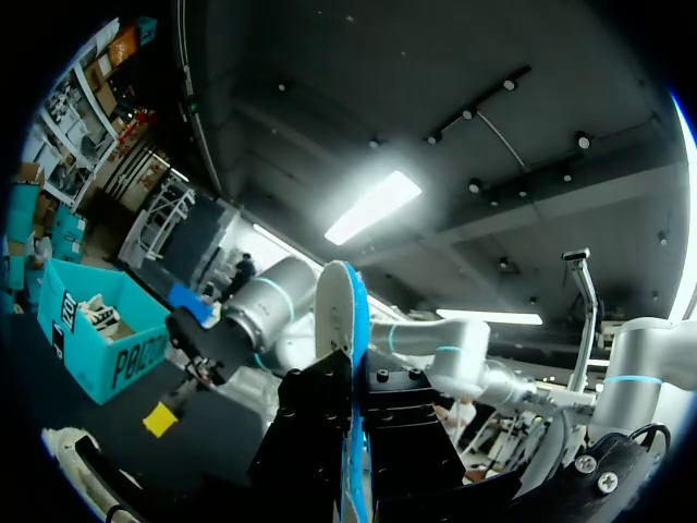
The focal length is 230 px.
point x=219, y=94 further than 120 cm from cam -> Yes
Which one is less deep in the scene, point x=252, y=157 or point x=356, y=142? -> Point x=356, y=142, it seems.
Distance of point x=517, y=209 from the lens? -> Estimated at 162 cm.
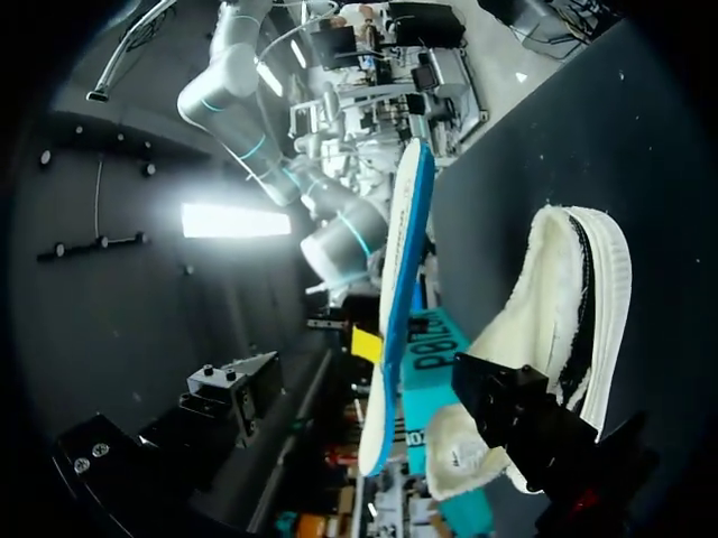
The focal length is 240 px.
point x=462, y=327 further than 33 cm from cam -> Yes
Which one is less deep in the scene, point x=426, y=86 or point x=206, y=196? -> Point x=426, y=86, it seems.
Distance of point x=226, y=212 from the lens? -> Estimated at 189 cm.
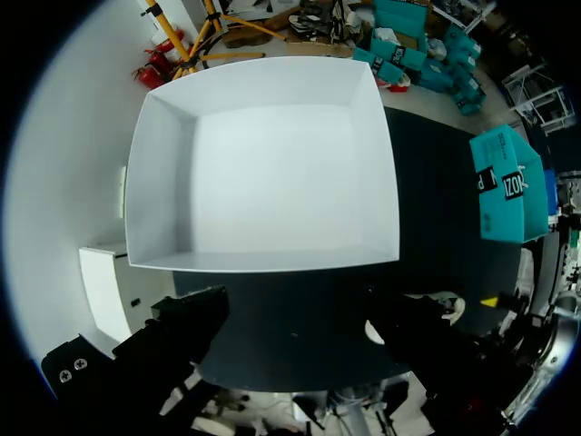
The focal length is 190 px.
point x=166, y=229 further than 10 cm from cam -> Yes
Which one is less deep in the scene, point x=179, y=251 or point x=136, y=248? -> Point x=136, y=248, it seems.
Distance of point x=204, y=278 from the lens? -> Estimated at 35 cm.
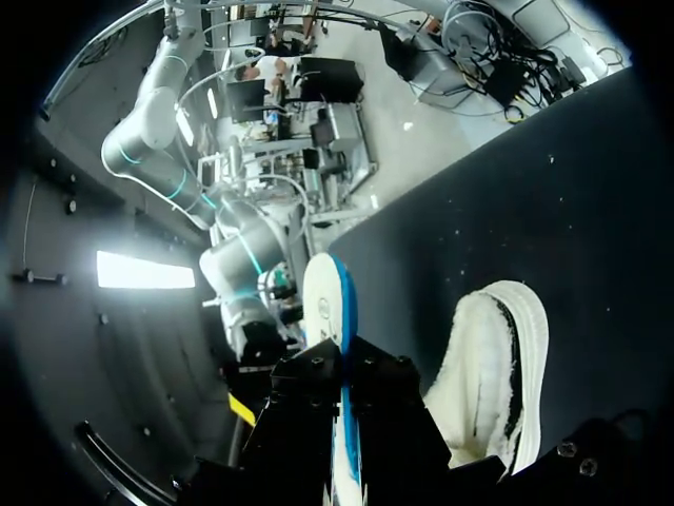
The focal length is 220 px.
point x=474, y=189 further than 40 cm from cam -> No
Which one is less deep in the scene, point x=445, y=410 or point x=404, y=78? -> Point x=445, y=410, it seems.
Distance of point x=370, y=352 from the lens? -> Estimated at 9 cm.
